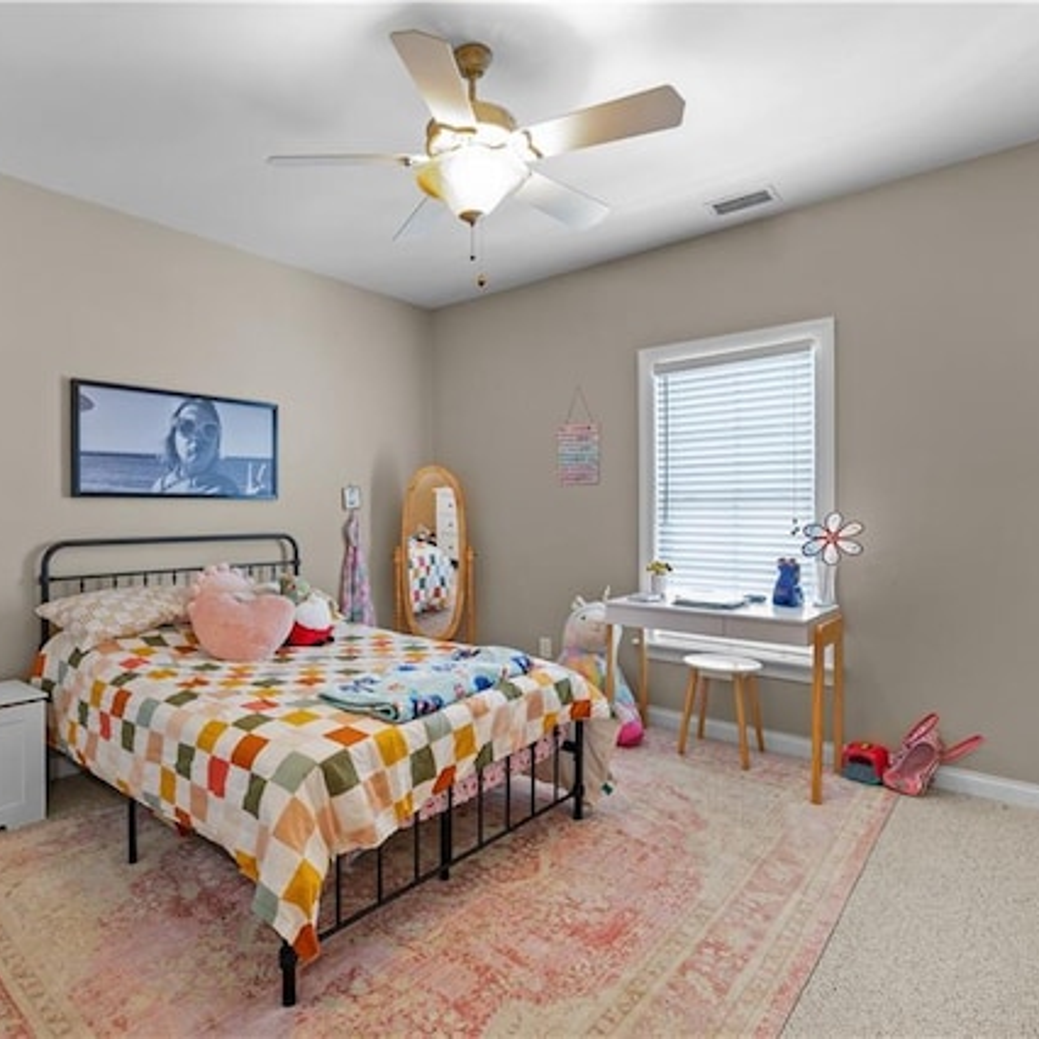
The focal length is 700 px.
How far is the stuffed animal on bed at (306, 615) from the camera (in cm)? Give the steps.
Opposite edges: (294, 574), (294, 647)
Real span ≈ 34.5 cm
Apparent span = 647 - 574 = 73 px
Distance from the camera = focal length * real span / apparent span = 700 * 34.5 / 73 = 330.8 cm
